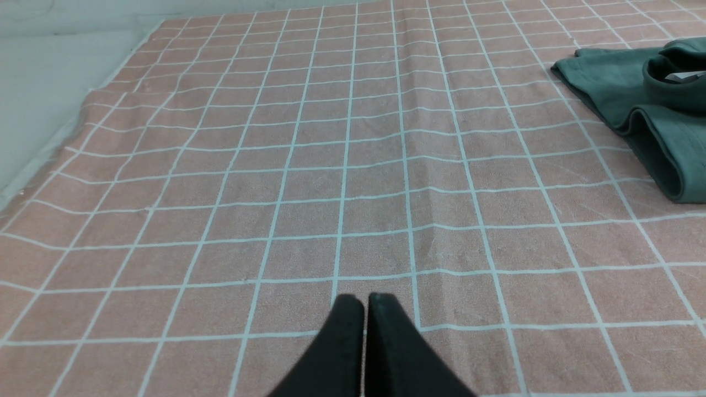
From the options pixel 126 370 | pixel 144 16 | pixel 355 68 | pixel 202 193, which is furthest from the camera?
pixel 144 16

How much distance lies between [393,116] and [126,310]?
267 mm

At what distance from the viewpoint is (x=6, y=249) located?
0.338 meters

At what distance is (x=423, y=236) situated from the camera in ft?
1.059

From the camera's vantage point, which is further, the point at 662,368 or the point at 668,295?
the point at 668,295

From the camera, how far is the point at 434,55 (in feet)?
1.779

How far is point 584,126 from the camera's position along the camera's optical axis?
403mm

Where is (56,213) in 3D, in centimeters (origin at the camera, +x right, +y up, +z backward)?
(-22.5, -0.6, -37.7)

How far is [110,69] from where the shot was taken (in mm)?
633

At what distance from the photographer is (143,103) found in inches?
20.10

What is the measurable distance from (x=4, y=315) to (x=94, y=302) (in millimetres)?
51

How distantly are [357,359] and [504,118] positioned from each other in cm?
37.8

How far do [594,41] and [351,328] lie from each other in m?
0.544

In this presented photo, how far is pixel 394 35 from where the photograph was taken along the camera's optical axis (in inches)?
23.83

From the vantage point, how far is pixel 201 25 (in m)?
0.700

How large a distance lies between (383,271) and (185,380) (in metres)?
0.125

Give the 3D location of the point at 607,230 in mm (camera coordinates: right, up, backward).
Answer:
(157, -16, -313)

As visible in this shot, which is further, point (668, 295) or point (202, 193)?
point (202, 193)

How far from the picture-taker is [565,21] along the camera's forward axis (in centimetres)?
58.5

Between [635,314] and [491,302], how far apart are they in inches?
2.88

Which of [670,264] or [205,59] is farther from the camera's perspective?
[205,59]

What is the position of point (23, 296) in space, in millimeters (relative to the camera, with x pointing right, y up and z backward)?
(-207, -58, -312)

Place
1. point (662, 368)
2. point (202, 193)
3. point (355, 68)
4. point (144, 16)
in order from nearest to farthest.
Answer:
point (662, 368) → point (202, 193) → point (355, 68) → point (144, 16)
